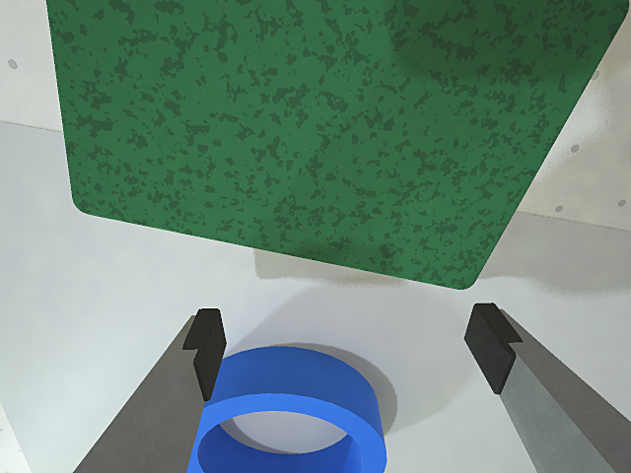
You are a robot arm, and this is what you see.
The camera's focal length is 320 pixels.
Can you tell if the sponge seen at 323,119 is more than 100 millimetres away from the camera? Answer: No
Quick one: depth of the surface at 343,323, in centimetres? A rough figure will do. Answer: 14
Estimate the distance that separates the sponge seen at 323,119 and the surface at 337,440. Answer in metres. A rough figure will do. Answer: 0.18
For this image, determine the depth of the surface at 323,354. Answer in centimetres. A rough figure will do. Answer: 15
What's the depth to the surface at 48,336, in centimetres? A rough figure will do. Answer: 15
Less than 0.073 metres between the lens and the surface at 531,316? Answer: No
